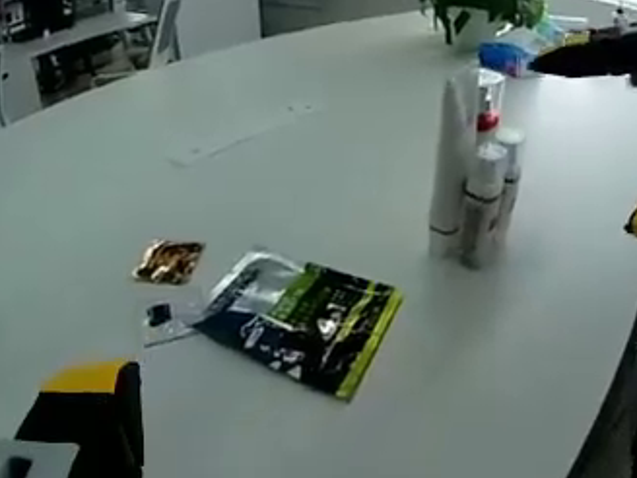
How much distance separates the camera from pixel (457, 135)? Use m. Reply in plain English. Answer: From the lens, pixel (457, 135) is about 0.306 metres away.
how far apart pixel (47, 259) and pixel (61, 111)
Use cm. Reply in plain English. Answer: Pixel (47, 259) and pixel (61, 111) are 59.4 centimetres apart.
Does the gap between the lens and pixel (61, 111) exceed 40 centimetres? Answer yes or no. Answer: Yes.
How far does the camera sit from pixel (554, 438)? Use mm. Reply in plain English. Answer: The range from the camera to pixel (554, 438) is 234 millimetres.
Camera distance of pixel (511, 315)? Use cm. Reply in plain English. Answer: Along the camera's viewing axis, pixel (511, 315) is 32.8 centimetres out.
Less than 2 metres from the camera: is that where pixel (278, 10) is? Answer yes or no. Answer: No.
